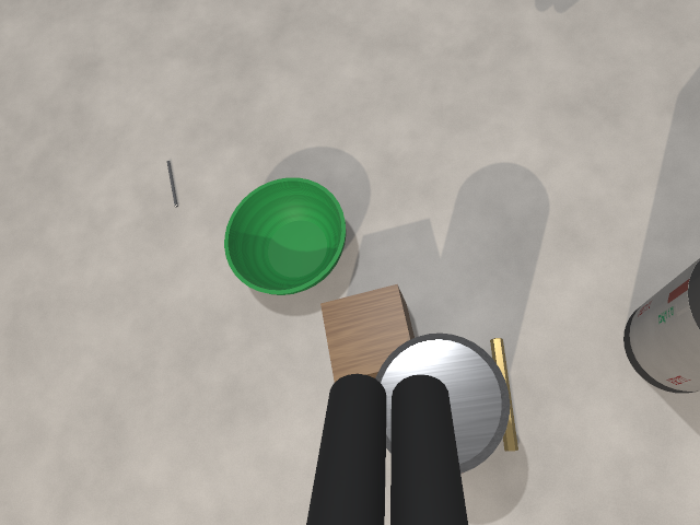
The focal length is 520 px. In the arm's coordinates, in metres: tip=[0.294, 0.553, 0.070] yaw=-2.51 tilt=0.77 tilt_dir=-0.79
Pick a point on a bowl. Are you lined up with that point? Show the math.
Bowl: at (286, 236)
Where the gripper would land, going straight down: (430, 422)
Gap right in the picture ≈ -0.123 m
Gap up in the picture ≈ 0.146 m
Picture right, in the arm's axes = (cos(yaw), sin(yaw)) = (cos(-2.51), sin(-2.51)) = (-0.807, -0.590)
Picture up, in the arm's axes = (-sin(yaw), cos(yaw)) = (0.590, -0.807)
Move = gap right × picture right + gap up × picture up = -0.123 × (-0.807, -0.590) + 0.146 × (0.590, -0.807) = (0.185, -0.045) m
Goal = tip + move = (0.294, 0.553) + (0.185, -0.045) = (0.479, 0.508) m
Length of the move = √(0.185² + (-0.045)²) = 0.190 m
Lined up (within 0.02 m)? 0.190 ≥ 0.02, so no
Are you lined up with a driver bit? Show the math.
Driver bit: at (501, 360)
Where the gripper would land, going straight down: (430, 422)
Gap right in the picture ≈ 0.040 m
Gap up in the picture ≈ 0.045 m
Picture right, in the arm's axes = (cos(yaw), sin(yaw)) = (cos(-2.51), sin(-2.51)) = (-0.807, -0.590)
Picture up, in the arm's axes = (-sin(yaw), cos(yaw)) = (0.590, -0.807)
Move = gap right × picture right + gap up × picture up = 0.040 × (-0.807, -0.590) + 0.045 × (0.590, -0.807) = (-0.006, -0.060) m
Goal = tip + move = (0.294, 0.553) + (-0.006, -0.060) = (0.288, 0.493) m
Length of the move = √((-0.006)² + (-0.060)²) = 0.060 m
Lined up (within 0.02 m)? 0.060 ≥ 0.02, so no
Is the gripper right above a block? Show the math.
Block: at (365, 330)
Where the gripper would land, going straight down: (430, 422)
Gap right in the picture ≈ -0.045 m
Gap up in the picture ≈ 0.058 m
Picture right, in the arm's axes = (cos(yaw), sin(yaw)) = (cos(-2.51), sin(-2.51)) = (-0.807, -0.590)
Picture up, in the arm's axes = (-sin(yaw), cos(yaw)) = (0.590, -0.807)
Move = gap right × picture right + gap up × picture up = -0.045 × (-0.807, -0.590) + 0.058 × (0.590, -0.807) = (0.071, -0.020) m
Goal = tip + move = (0.294, 0.553) + (0.071, -0.020) = (0.365, 0.533) m
Length of the move = √(0.071² + (-0.020)²) = 0.074 m
Lined up (within 0.02 m)? 0.074 ≥ 0.02, so no
